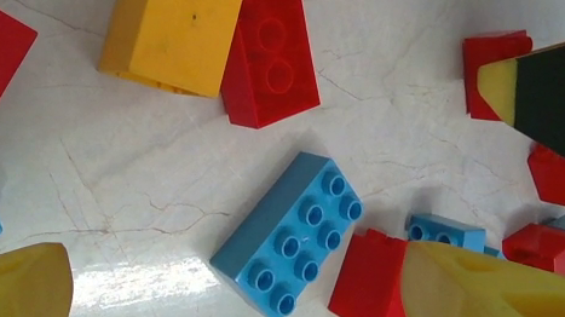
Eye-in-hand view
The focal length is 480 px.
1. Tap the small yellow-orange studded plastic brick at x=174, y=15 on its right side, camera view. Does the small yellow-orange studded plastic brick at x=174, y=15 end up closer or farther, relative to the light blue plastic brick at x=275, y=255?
farther
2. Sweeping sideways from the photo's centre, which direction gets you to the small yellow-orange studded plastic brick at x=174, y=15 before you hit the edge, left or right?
left
